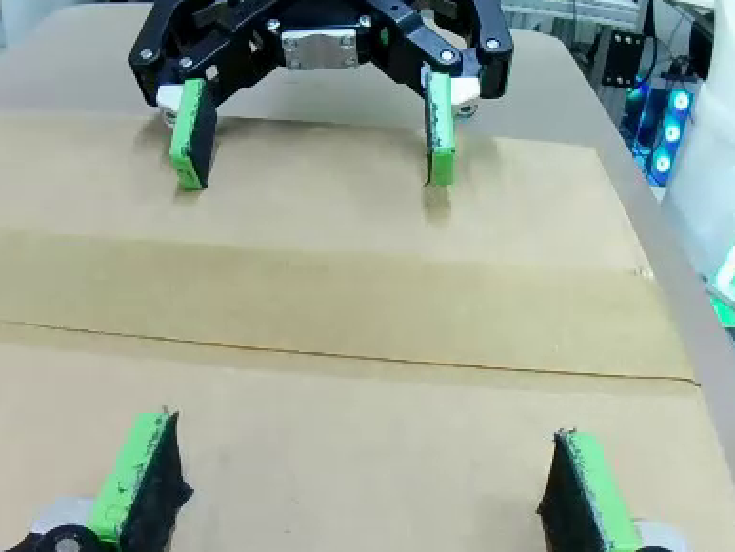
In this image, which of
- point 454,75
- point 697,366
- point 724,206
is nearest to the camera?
point 454,75

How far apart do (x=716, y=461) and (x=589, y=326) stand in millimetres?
61

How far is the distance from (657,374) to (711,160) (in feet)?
1.531

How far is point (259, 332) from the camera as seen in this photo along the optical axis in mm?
192

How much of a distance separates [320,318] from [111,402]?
0.067 meters

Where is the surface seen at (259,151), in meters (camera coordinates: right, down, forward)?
(-0.043, -0.050, 0.274)

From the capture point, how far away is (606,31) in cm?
152.9

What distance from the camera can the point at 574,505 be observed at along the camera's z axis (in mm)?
122

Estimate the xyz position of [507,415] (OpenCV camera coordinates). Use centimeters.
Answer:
(3.7, 3.6, 17.6)

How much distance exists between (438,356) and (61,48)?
607 millimetres

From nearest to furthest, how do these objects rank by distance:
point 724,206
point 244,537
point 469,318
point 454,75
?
point 244,537
point 469,318
point 454,75
point 724,206

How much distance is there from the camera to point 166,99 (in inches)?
9.95

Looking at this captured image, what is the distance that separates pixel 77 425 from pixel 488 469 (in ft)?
0.318

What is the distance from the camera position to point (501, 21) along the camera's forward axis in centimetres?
26.0

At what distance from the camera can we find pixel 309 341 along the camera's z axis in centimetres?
18.7

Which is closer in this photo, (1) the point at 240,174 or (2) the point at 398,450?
(2) the point at 398,450

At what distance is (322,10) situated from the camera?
267 mm

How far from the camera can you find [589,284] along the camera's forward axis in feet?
0.728

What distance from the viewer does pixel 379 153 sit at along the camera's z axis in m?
0.277

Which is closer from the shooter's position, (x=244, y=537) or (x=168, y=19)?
(x=244, y=537)

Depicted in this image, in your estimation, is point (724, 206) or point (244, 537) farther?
point (724, 206)

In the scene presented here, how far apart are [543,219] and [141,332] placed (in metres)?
0.148

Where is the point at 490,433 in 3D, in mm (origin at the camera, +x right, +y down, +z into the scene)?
(31, 39, 167)
